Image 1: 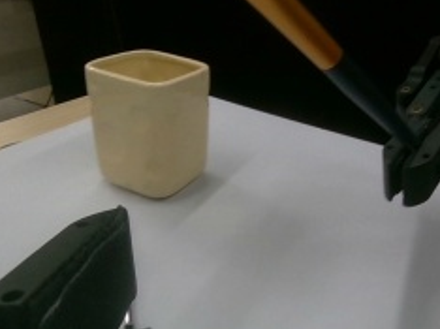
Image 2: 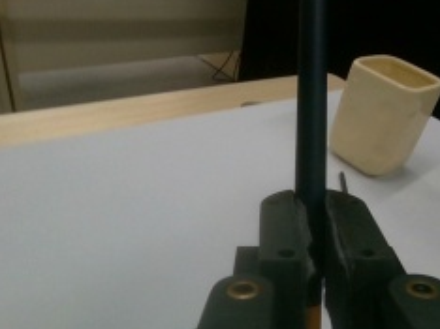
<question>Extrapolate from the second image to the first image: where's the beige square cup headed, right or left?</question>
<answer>left</answer>
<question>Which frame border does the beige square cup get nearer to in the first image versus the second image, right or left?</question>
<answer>left</answer>
